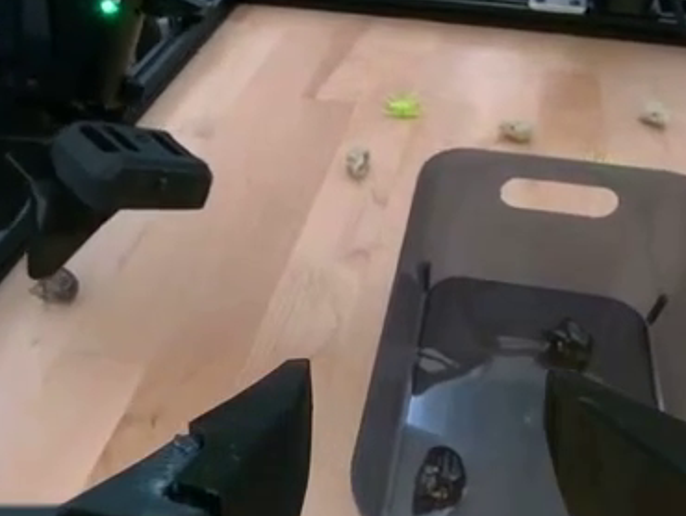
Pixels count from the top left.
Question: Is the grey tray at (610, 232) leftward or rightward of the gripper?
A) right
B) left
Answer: A

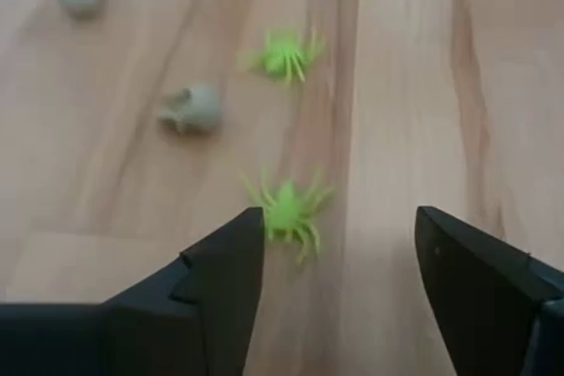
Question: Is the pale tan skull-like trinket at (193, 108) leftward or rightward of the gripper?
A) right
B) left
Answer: B

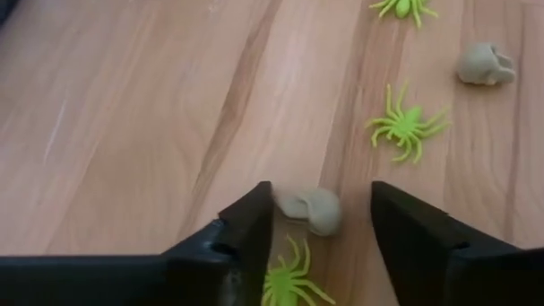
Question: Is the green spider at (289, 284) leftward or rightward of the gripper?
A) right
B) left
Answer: B

